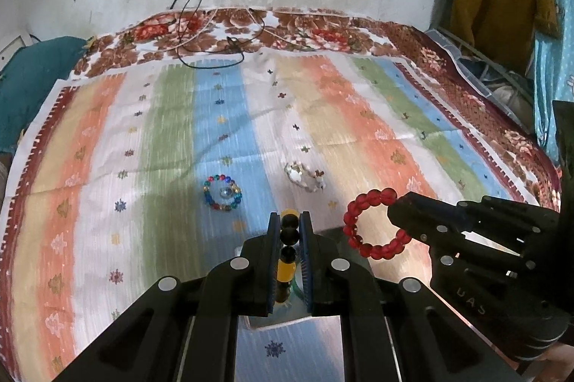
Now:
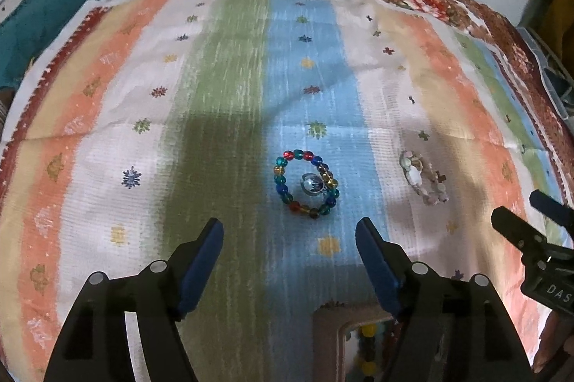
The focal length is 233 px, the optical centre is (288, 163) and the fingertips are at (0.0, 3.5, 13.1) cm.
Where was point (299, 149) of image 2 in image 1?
[217, 174]
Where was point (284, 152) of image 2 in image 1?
[208, 177]
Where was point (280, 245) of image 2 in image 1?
[210, 229]
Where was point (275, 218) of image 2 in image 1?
[206, 215]
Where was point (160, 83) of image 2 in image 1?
[129, 148]
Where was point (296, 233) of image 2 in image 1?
[218, 221]
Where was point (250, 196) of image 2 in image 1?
[191, 205]
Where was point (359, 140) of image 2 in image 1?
[255, 162]
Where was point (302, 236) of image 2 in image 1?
[222, 222]
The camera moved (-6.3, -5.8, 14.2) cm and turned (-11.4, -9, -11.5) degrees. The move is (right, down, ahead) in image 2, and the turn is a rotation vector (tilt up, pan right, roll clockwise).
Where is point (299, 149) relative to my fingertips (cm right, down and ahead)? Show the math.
In image 1: (217, 174)
Lens distortion: too large to triangulate
Depth ~ 23.0 cm
Right of the camera = (x - centre x) * depth / focal length = (299 - 288) * 23.0 / 233 = 1.1 cm
Down from the camera = (y - centre y) * depth / focal length = (149 - 163) * 23.0 / 233 = -1.4 cm
Offset = (right, down, depth) - fingertips = (1.1, -1.4, 23.0) - (0.0, 3.5, 13.1) = (1.1, -4.9, 9.9) cm
If I closed now, would that point be between the fingertips? no
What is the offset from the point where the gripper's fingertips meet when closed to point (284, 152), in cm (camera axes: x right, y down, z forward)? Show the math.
In image 1: (208, 177)
Lens distortion: too large to triangulate
Depth ~ 22.6 cm
Right of the camera = (x - centre x) * depth / focal length = (284 - 288) * 22.6 / 233 = -0.4 cm
Down from the camera = (y - centre y) * depth / focal length = (152 - 163) * 22.6 / 233 = -1.1 cm
Offset = (right, down, depth) - fingertips = (-0.4, -1.1, 22.6) - (0.0, 3.5, 13.1) = (-0.4, -4.6, 9.5) cm
If I closed now, would that point be between the fingertips? no
